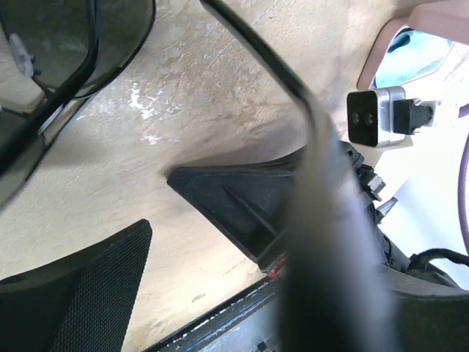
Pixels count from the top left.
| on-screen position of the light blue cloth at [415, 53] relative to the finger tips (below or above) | above |
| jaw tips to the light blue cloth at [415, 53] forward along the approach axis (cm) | 21.4 |
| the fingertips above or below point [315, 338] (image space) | above |
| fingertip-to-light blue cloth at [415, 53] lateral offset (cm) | right: 19.7 |
